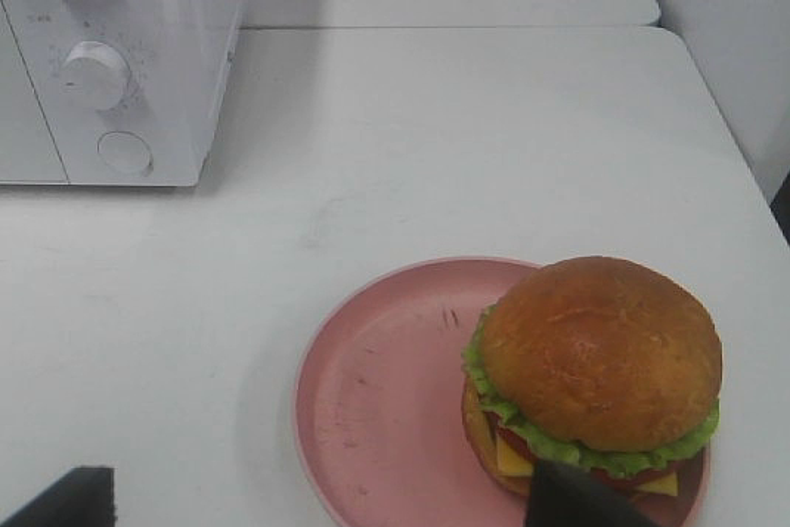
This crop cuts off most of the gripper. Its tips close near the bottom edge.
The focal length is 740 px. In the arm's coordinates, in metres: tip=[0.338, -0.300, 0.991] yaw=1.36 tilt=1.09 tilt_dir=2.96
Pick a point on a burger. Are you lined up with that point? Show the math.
Burger: at (597, 363)
Going straight down, the gripper lands: below the image
Gap right in the image ≈ 0.113 m
Gap up in the image ≈ 0.136 m
Image right, in the arm's axes = (cos(yaw), sin(yaw)) = (cos(1.36), sin(1.36)) = (0.209, 0.978)
Image up, in the arm's axes = (-sin(yaw), cos(yaw)) = (-0.978, 0.209)
Move = gap right × image right + gap up × image up = 0.113 × (0.209, 0.978) + 0.136 × (-0.978, 0.209) = (-0.109, 0.139) m
Target = tip + move = (0.338, -0.300) + (-0.109, 0.139) = (0.229, -0.161) m
Distance to move = √((-0.109)² + 0.139²) = 0.177 m
Lined up (within 0.02 m)? 0.177 ≥ 0.02, so no
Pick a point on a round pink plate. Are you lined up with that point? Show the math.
Round pink plate: at (393, 414)
Going straight down, the gripper lands: below the image
Gap right in the image ≈ 0.037 m
Gap up in the image ≈ 0.177 m
Image right, in the arm's axes = (cos(yaw), sin(yaw)) = (cos(1.36), sin(1.36)) = (0.209, 0.978)
Image up, in the arm's axes = (-sin(yaw), cos(yaw)) = (-0.978, 0.209)
Move = gap right × image right + gap up × image up = 0.037 × (0.209, 0.978) + 0.177 × (-0.978, 0.209) = (-0.165, 0.073) m
Target = tip + move = (0.338, -0.300) + (-0.165, 0.073) = (0.173, -0.227) m
Distance to move = √((-0.165)² + 0.073²) = 0.180 m
Lined up (within 0.02 m)? 0.180 ≥ 0.02, so no
